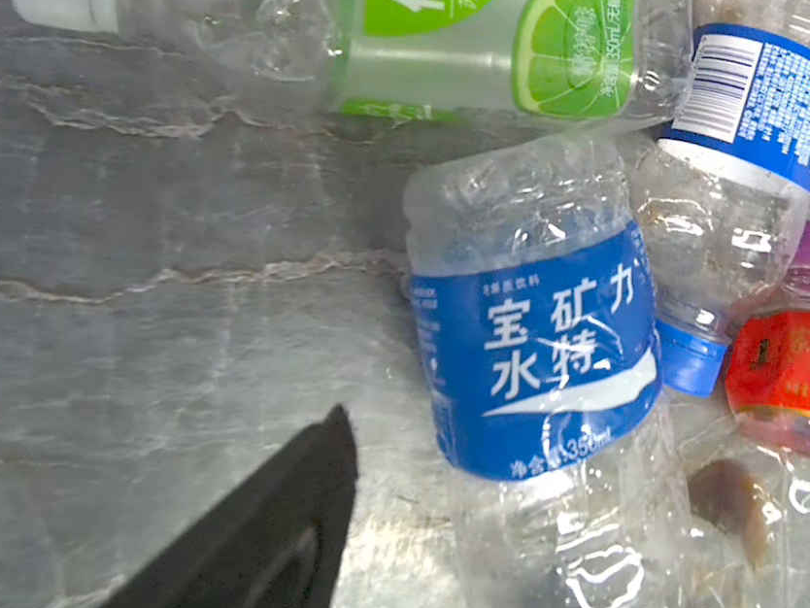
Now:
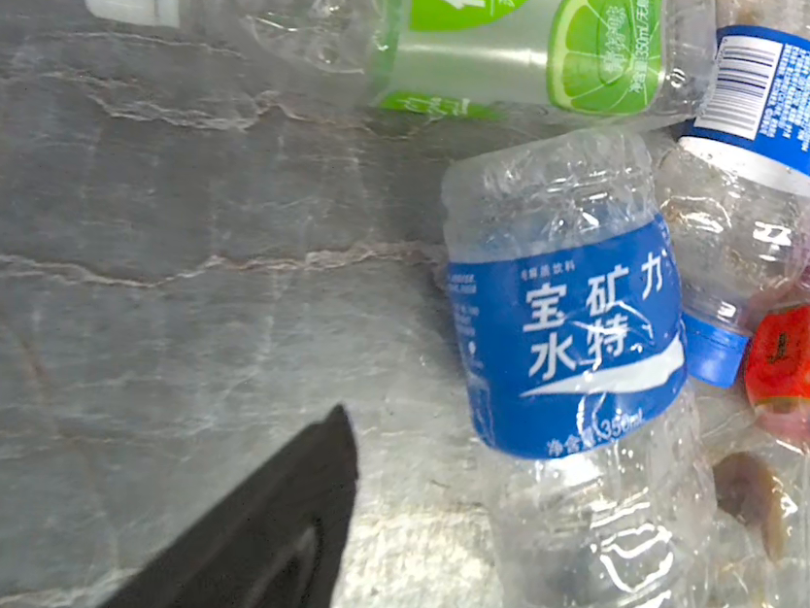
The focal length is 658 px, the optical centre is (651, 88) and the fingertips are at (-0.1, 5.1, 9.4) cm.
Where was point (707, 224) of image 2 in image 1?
[687, 227]
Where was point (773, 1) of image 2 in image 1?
out of view
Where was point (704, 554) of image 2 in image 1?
[677, 571]
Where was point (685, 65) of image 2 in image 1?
[659, 66]
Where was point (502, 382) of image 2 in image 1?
[464, 400]
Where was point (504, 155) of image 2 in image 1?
[468, 164]
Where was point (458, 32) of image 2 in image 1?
[416, 36]
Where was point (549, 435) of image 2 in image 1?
[513, 456]
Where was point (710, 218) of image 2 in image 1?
[690, 220]
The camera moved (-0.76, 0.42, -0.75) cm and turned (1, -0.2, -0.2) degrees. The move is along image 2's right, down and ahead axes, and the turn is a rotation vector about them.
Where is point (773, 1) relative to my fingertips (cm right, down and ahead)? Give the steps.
Match in image 1: out of view, so can't triangulate
Estimated depth ≈ 23.4 cm
Right of the camera ≈ 4.3 cm
Down from the camera ≈ -2.9 cm
Offset = (right, down, depth) − fingertips = (4.3, -2.9, 23.4) − (-0.1, 5.1, 9.4) = (4.4, -8.0, 14.0) cm
Is that point where the fingertips would close? no
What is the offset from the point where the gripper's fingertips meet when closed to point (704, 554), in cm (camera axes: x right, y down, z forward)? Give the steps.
Match in image 1: (677, 571)
Lens distortion: small
Without the rotation = (677, 571) rotated by (-1, 0.2, 0.2) degrees = (678, 589)
Disparity in y = 589 − 554 = 35 px
Pixels from centre = 589 − 88 = 501 px
Depth = (focal length × move down − pixels from centre × move ahead) / disparity = (658 × 0.42 − 501 × (-0.75)) / 35 = (276.36 − (-375.75)) / 35 = 652.11 / 35 = 18.6 cm
Right of the camera ≈ 1.5 cm
Down from the camera ≈ 12.3 cm
Offset = (right, down, depth) − fingertips = (1.5, 12.3, 18.6) − (-0.1, 5.1, 9.4) = (1.6, 7.2, 9.2) cm
Is that point where the fingertips would close? no
